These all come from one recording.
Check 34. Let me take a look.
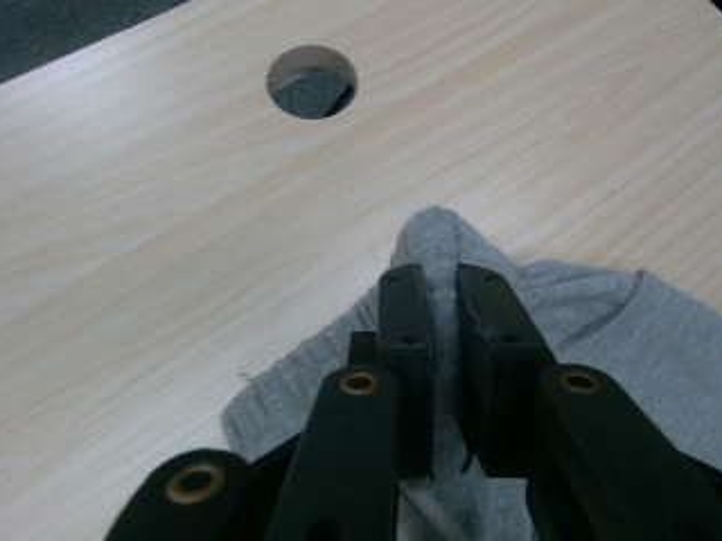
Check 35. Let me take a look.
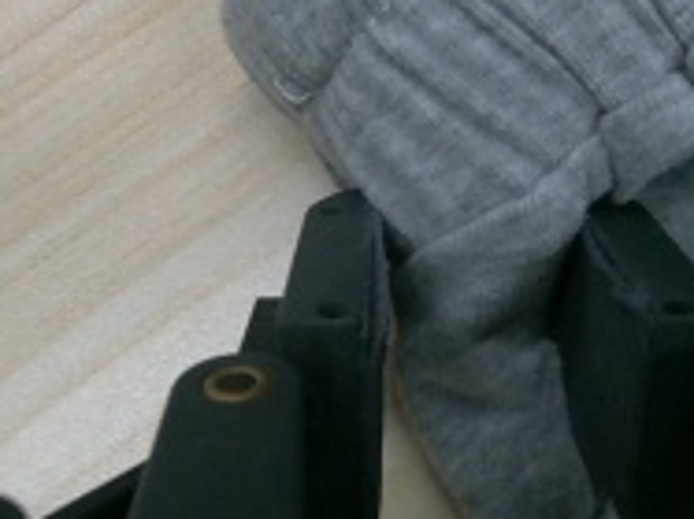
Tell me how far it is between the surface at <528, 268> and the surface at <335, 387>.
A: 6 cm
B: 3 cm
B: 3 cm
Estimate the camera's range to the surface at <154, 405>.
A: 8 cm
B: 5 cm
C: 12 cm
C: 12 cm
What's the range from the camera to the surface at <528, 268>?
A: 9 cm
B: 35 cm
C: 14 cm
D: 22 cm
A: 9 cm
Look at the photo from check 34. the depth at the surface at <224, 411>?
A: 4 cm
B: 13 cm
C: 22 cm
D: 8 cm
C: 22 cm
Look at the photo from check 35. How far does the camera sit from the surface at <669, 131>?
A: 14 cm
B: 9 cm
B: 9 cm
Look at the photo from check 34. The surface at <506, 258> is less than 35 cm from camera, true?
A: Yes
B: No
A: Yes
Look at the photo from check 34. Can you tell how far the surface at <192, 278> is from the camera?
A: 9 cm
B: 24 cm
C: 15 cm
B: 24 cm
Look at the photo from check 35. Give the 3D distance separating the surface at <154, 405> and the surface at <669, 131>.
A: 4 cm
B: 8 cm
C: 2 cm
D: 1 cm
B: 8 cm
